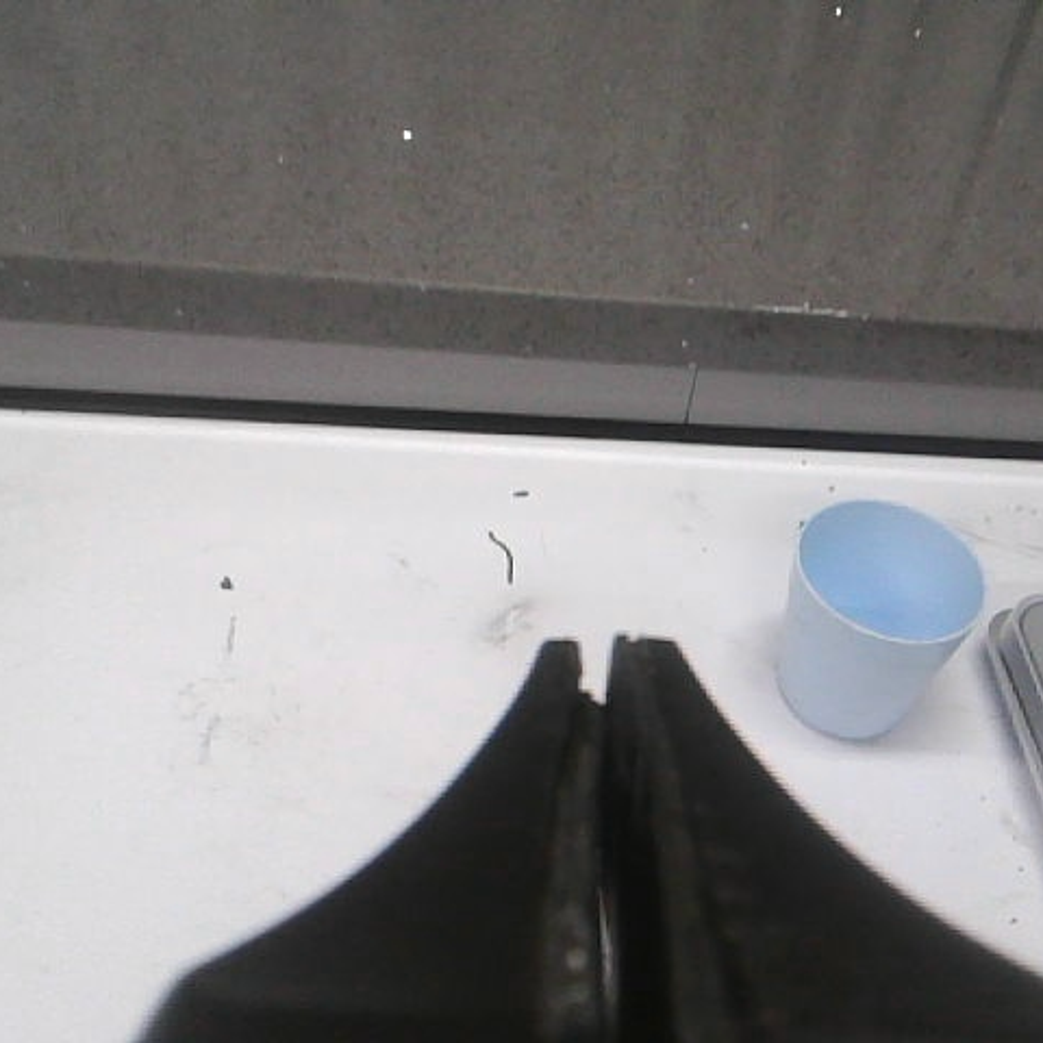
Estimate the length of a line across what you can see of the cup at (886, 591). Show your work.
Actual size: about 9.9 cm
Edges: (857, 738), (903, 508)
Apparent size = sqrt((903 - 857)^2 + (738 - 508)^2) = 235 px
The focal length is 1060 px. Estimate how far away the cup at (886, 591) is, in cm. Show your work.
Depth = focal length * actual size / apparent size = 1060 * 9.9 / 235 = 44.7 cm
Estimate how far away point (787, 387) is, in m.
0.57
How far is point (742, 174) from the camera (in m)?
0.62
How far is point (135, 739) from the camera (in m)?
0.42
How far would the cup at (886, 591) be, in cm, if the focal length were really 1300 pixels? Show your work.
Depth = focal length * actual size / apparent size = 1300 * 9.9 / 235 = 54.8 cm
